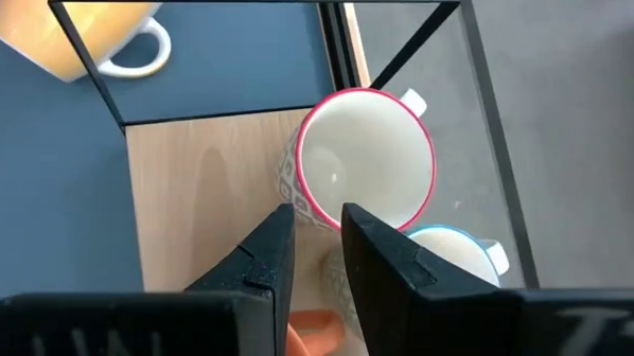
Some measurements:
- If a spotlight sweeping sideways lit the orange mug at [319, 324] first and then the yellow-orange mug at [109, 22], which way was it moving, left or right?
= left
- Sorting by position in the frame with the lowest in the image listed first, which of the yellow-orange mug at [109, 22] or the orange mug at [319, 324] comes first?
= the orange mug
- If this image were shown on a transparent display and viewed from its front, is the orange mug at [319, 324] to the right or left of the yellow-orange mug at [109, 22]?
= right
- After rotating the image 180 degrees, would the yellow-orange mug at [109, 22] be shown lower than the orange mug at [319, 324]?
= yes
